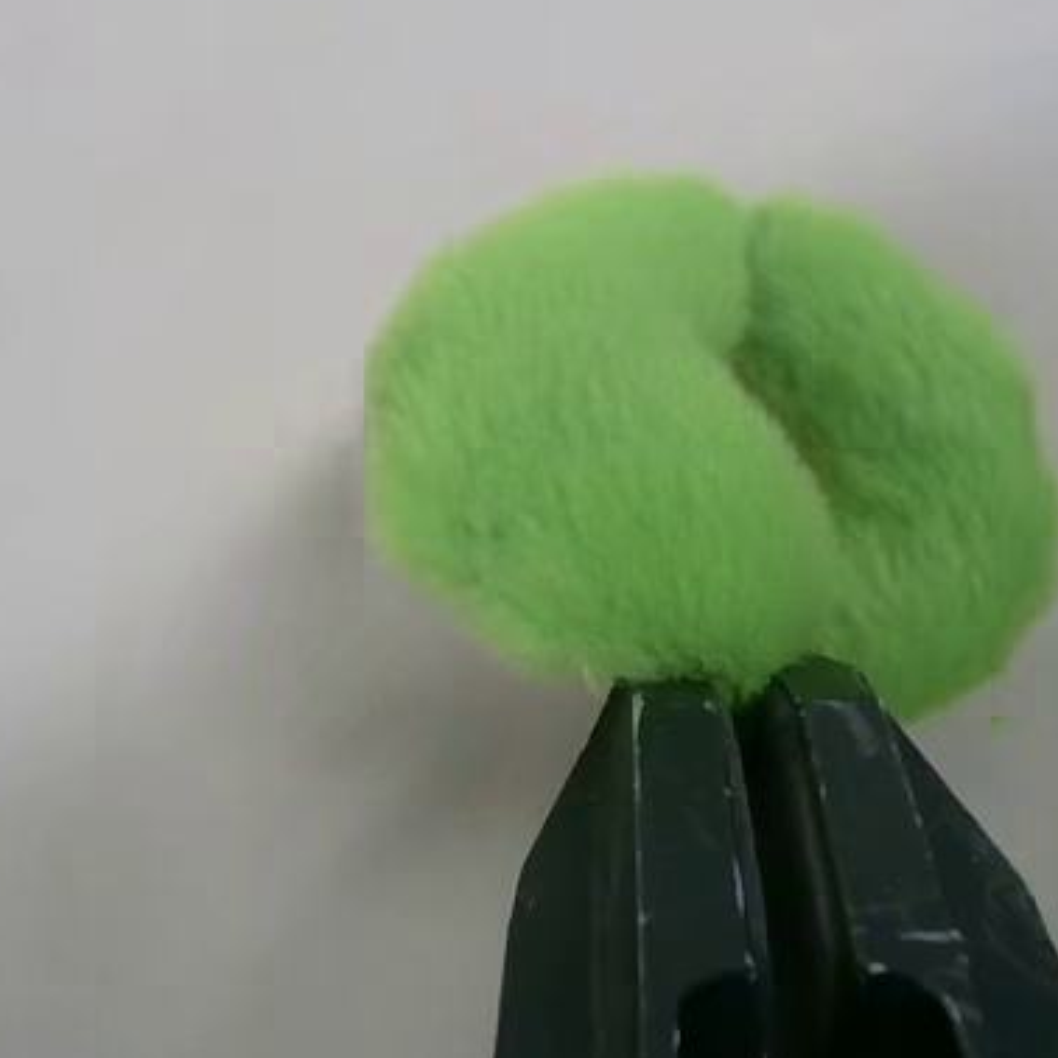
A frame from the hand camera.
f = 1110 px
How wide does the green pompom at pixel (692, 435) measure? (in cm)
approximately 6.5cm
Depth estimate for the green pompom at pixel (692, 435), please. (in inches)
approximately 3.6in
